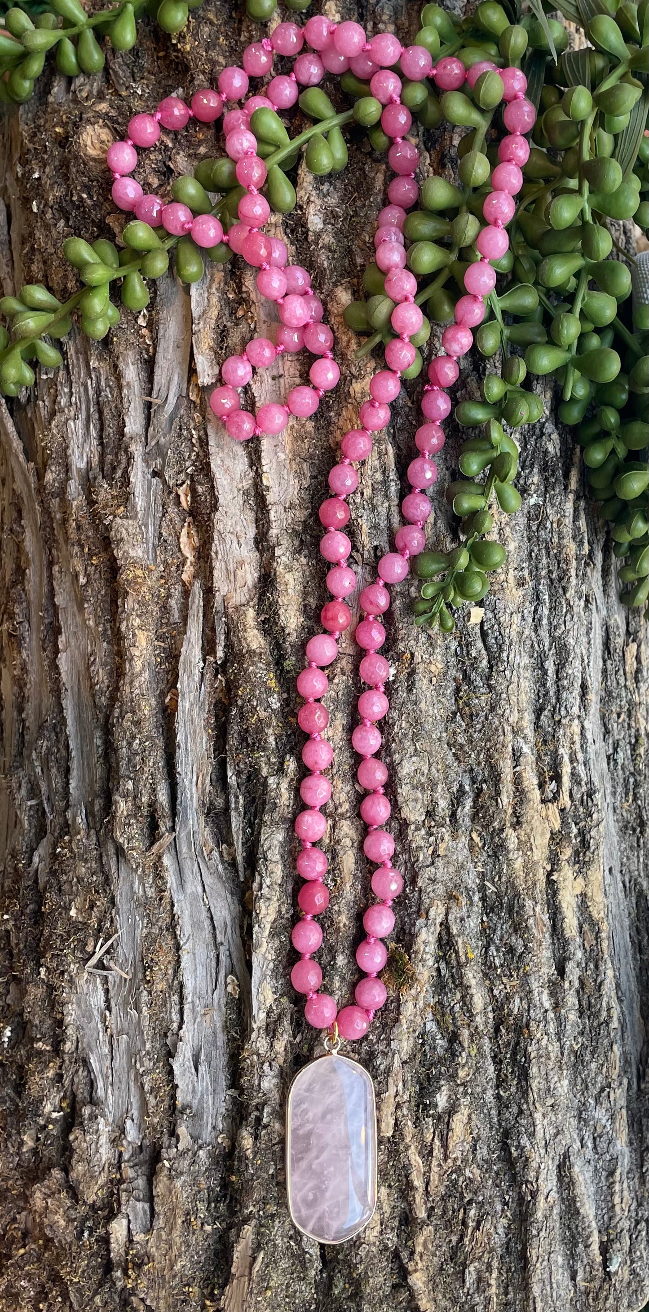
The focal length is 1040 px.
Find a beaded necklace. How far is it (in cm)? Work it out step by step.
Position in the image: (300, 319)
Opposite edges: (337, 25), (346, 1237)
Size in pixels = √((346 − 337)² + (1237 − 25)²) = 1212 px
Actual size ≈ 29.6 cm
Distance from the camera = focal length × actual size / size in pixels = 1040 × 29.6 / 1212 = 25.4 cm
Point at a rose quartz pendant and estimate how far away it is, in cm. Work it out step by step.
Position in the image: (331, 1150)
Opposite edges: (331, 1243), (332, 1054)
Size in pixels = √((332 − 331)² + (1243 − 1054)²) = 189 px
Actual size ≈ 4.6 cm
Distance from the camera = focal length × actual size / size in pixels = 1040 × 4.6 / 189 = 25.3 cm
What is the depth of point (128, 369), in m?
0.261
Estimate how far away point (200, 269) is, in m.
0.255
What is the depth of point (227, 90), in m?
0.253
